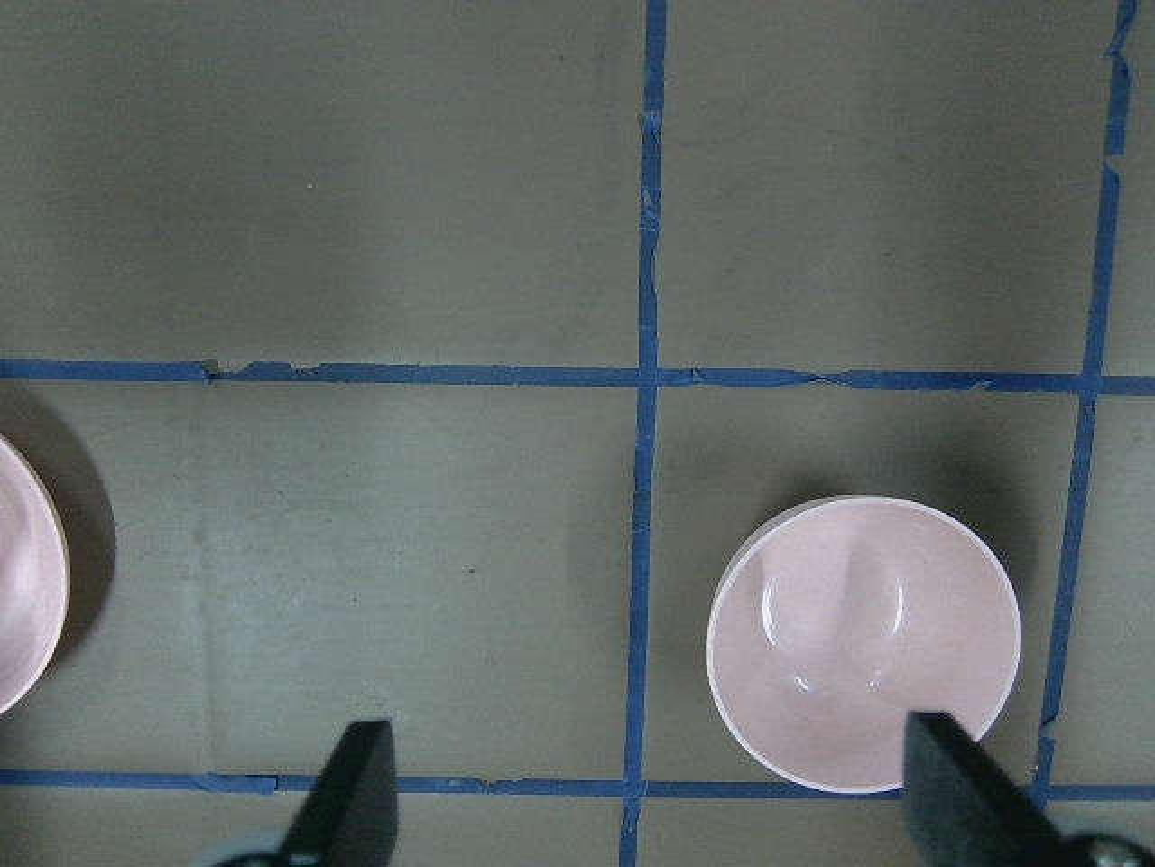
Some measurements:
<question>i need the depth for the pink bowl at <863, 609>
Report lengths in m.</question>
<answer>0.46 m.</answer>
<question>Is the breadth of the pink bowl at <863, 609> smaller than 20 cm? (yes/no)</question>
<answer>Yes.</answer>
